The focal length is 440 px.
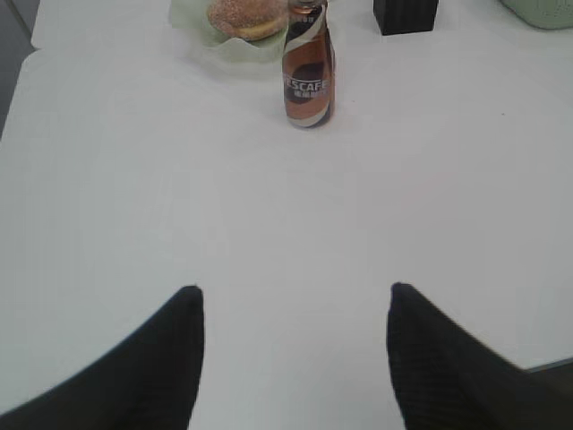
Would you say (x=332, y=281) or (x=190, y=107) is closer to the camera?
(x=332, y=281)

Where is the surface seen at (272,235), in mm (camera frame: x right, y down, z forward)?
(-14, 34, 422)

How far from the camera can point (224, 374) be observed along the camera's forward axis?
0.34 m

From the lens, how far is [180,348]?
0.10m

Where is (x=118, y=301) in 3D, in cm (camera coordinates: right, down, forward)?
(-14.8, 8.9, 38.9)

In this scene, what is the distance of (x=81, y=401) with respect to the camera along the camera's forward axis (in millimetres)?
69

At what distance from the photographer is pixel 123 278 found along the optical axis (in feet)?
1.32

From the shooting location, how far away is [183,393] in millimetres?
101

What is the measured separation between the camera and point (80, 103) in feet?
1.85

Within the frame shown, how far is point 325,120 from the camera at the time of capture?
0.51m

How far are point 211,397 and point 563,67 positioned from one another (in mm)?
551

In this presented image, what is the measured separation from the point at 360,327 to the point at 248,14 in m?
0.43

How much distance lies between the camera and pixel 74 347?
36.6cm

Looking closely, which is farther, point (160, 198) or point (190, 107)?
point (190, 107)

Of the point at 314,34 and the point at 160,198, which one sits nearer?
the point at 314,34

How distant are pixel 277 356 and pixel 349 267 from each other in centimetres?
10.1

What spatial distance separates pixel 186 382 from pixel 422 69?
545 mm

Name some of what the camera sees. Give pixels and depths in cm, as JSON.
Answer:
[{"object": "coffee", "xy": [308, 75], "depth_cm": 45.2}]
